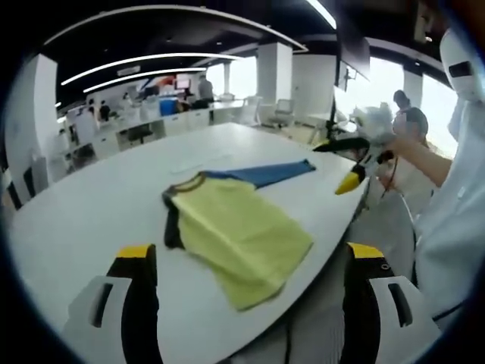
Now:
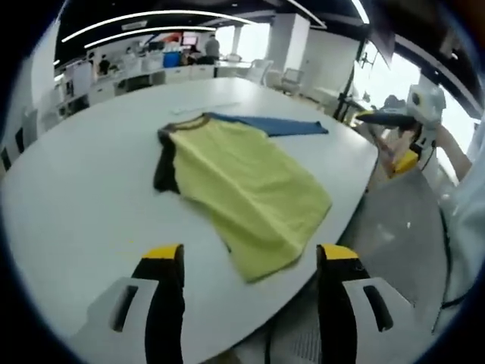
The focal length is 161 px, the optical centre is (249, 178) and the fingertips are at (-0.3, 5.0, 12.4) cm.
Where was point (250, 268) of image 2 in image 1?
[239, 301]
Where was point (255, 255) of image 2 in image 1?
[243, 292]
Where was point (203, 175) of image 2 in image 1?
[201, 233]
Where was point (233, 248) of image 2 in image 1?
[226, 288]
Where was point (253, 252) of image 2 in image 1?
[241, 290]
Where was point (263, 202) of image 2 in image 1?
[249, 251]
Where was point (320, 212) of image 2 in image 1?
[301, 252]
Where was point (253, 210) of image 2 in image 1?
[240, 259]
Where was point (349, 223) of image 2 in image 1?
[332, 255]
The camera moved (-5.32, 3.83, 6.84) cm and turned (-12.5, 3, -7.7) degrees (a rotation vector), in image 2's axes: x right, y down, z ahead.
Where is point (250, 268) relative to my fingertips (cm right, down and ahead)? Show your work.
Same point in image 1: (239, 301)
Lens distortion: too large to triangulate
Depth ≈ 17.9 cm
Right of the camera ≈ 0.1 cm
Down from the camera ≈ 11.3 cm
From the fingertips = (right, down, depth) - fingertips = (0.1, 11.3, 17.9) - (-0.3, 5.0, 12.4) = (0.4, 6.3, 5.5) cm
Between the fingers? no
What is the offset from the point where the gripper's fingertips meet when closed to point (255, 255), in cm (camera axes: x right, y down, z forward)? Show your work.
Same point in image 1: (243, 292)
Lens distortion: too large to triangulate
Depth ≈ 19.2 cm
Right of the camera ≈ 0.9 cm
Down from the camera ≈ 10.0 cm
From the fingertips = (right, down, depth) - fingertips = (0.9, 10.0, 19.2) - (-0.3, 5.0, 12.4) = (1.2, 5.0, 6.8) cm
Between the fingers? no
